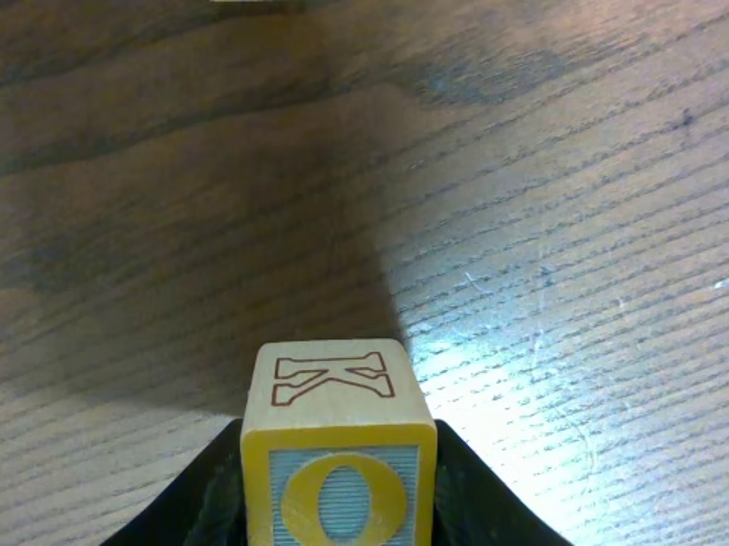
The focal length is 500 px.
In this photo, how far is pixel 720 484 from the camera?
124 millimetres

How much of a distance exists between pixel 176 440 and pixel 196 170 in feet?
0.189

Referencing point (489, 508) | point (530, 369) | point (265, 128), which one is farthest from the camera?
point (530, 369)

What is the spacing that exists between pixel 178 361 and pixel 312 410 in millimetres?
36

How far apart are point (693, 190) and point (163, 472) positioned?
124 mm

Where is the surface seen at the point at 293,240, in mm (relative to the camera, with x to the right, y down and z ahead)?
(-14, -6, 94)

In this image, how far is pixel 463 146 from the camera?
0.093m

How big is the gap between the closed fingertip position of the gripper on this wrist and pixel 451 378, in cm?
3.1

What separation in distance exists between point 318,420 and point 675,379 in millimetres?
85

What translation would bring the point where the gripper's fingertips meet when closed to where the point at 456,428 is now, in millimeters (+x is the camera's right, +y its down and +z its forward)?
(27, 0, 15)

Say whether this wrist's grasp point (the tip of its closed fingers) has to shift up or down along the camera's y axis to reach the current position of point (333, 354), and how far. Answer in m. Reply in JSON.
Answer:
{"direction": "up", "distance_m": 0.018}

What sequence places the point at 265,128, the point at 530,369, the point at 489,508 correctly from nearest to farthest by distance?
the point at 489,508, the point at 265,128, the point at 530,369

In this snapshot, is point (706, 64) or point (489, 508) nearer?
point (489, 508)

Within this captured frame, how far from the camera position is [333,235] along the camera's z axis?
3.72 inches

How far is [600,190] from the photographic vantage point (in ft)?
0.323

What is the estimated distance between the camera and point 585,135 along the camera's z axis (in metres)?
0.095

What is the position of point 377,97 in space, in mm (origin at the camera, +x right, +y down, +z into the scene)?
(2, -31, 88)

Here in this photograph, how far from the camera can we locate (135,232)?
0.294 ft

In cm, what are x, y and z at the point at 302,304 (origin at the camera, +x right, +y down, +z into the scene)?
(-1.2, 0.6, 9.8)

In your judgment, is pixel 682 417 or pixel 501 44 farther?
pixel 682 417

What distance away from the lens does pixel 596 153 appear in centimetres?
9.6

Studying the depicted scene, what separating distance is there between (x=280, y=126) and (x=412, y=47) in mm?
27

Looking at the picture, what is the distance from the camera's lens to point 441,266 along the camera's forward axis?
0.099 metres

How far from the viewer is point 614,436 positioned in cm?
11.6

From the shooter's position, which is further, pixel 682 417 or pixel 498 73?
pixel 682 417

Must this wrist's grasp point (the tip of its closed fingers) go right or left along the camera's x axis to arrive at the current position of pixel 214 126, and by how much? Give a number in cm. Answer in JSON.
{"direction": "left", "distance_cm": 1.9}

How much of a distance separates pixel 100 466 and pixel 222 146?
2.91 inches
